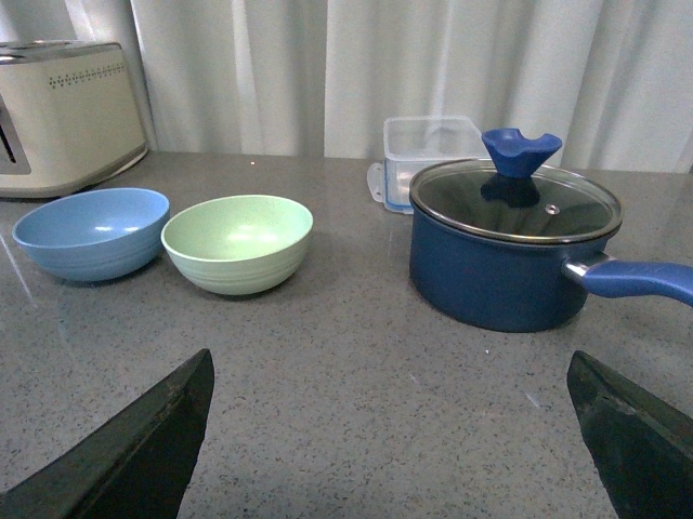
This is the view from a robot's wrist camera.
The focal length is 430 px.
Measured from the camera, the blue bowl @ (x=92, y=231) is 17.9 inches away.
Between the dark navy pot @ (x=509, y=254) and the green bowl @ (x=239, y=243), the distance is 10.4 inches.
The range from the camera to the green bowl @ (x=239, y=243) is 17.4 inches.
The range from the camera to point (x=606, y=401) is 3.4 inches.
The direct distance between the blue bowl @ (x=92, y=231) and point (x=47, y=185) works out to 6.9 inches.
